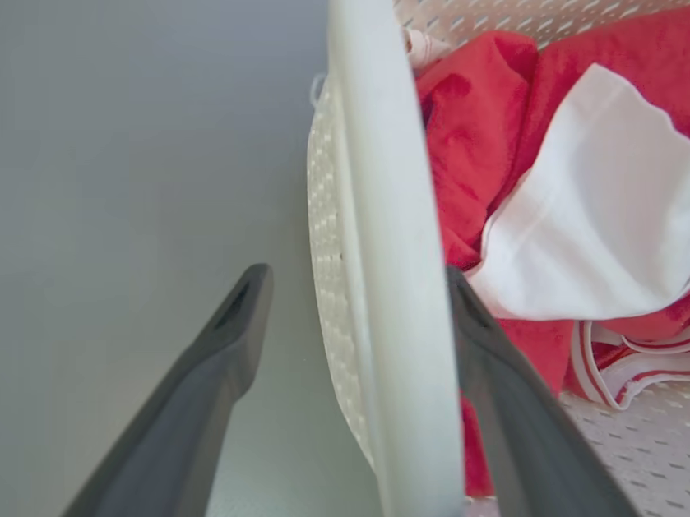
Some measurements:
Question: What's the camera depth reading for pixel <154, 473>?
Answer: 0.056 metres

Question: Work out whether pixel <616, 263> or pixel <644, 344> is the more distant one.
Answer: pixel <644, 344>

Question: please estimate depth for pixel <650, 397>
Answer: 0.181 metres

